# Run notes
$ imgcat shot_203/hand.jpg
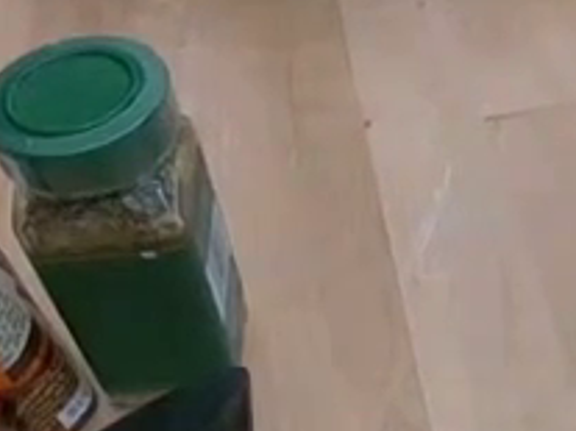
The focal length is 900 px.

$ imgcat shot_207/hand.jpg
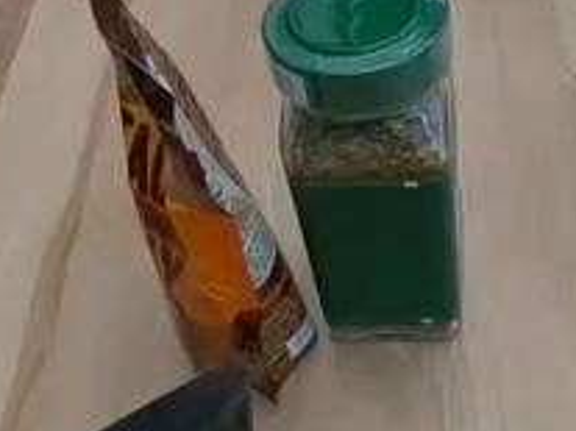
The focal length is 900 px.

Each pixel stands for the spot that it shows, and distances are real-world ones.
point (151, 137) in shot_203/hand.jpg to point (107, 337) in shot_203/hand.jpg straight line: 6.9 centimetres
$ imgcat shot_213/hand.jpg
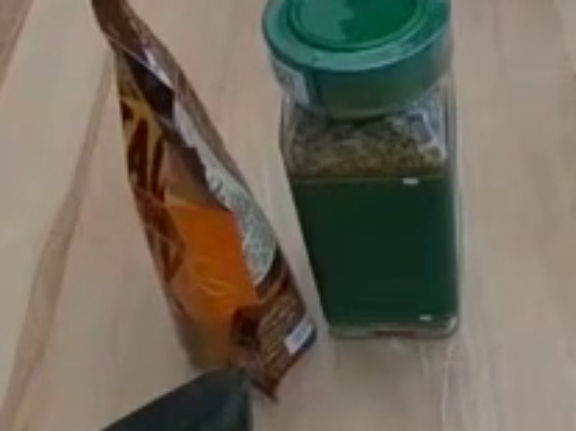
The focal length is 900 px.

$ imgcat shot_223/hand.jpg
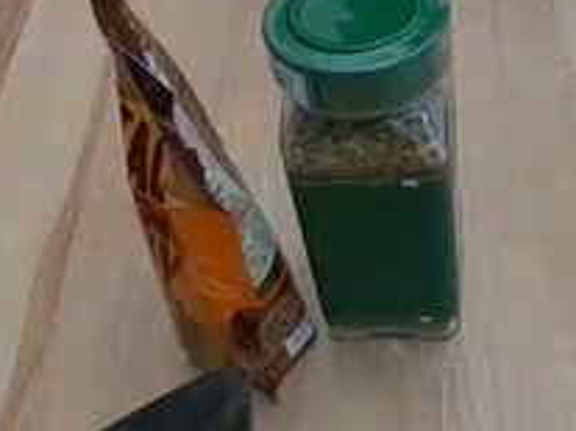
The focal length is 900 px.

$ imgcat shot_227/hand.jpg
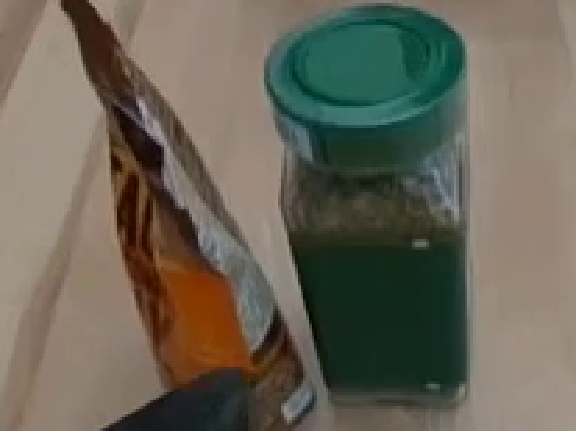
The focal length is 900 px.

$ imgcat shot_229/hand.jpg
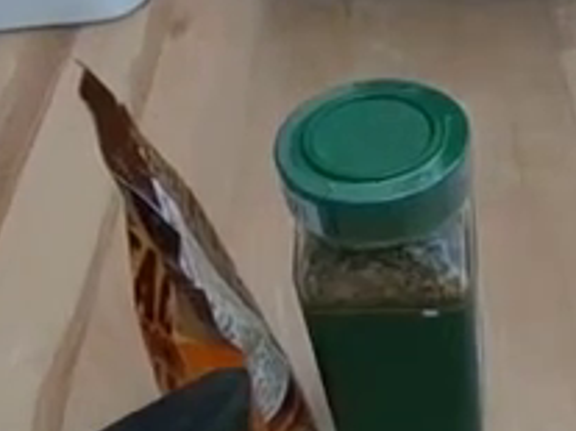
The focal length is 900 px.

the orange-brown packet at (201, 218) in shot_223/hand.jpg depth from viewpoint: 21.8 centimetres
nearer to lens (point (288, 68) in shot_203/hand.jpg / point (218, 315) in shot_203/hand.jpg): point (218, 315) in shot_203/hand.jpg
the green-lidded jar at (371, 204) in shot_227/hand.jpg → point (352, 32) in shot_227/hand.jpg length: 4.0 centimetres
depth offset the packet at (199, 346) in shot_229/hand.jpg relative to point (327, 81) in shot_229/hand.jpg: -21.2 centimetres
